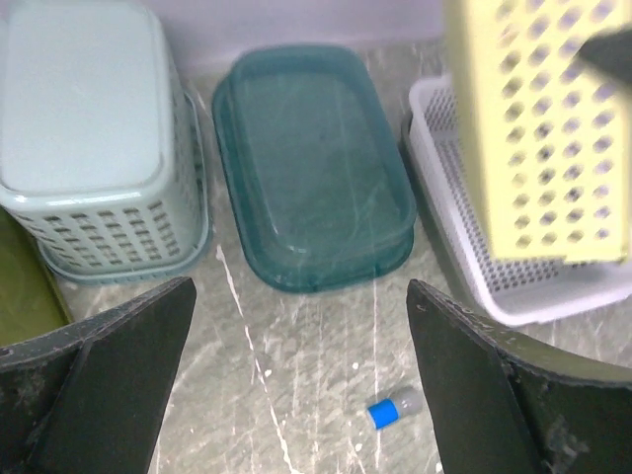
Distance from the end of the fingers to the basket at pixel column 545, row 127, please.
[A] 18.3 inches [B] 4.9 inches [C] 11.8 inches [D] 7.6 inches
D
Distance from the end of the fingers to the teal tray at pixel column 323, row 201, please.
[A] 16.7 inches [B] 10.5 inches
A
Distance from the end of the fingers to the blue-capped vial, please.
[A] 15.1 inches [B] 30.0 inches [C] 59.8 inches [D] 7.6 inches
A
Distance from the end of the fingers to the container at pixel column 102, row 180, please.
[A] 5.8 inches [B] 3.1 inches [C] 10.8 inches [D] 1.7 inches
C
